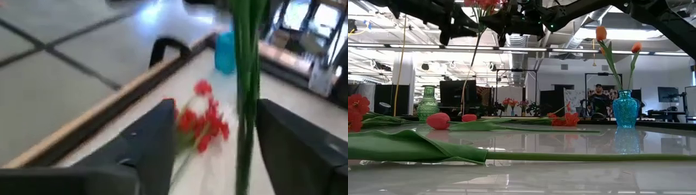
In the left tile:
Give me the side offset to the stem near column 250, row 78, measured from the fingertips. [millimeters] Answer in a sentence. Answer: The off-center distance of the stem near column 250, row 78 from the gripper centerline is 11 mm to the right.
